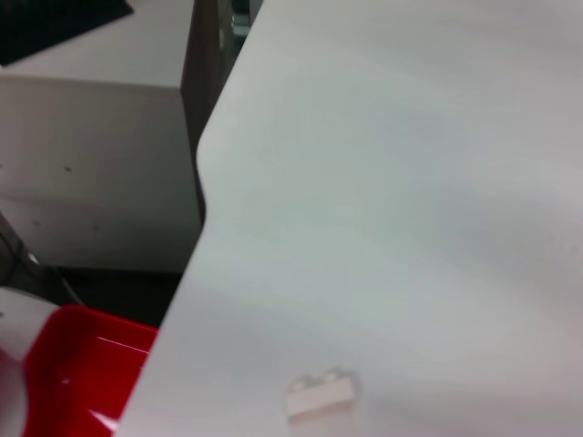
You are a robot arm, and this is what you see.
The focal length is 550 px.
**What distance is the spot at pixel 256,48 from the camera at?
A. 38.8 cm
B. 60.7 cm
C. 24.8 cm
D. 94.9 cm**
A

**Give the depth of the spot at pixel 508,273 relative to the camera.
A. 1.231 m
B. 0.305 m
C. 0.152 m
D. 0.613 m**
B

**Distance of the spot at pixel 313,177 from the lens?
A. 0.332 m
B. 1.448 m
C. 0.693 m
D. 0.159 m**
A

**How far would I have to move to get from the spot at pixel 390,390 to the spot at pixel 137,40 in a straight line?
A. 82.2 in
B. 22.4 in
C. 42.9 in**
B

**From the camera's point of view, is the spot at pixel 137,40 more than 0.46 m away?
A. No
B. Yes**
B

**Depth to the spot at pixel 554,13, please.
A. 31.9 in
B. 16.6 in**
B

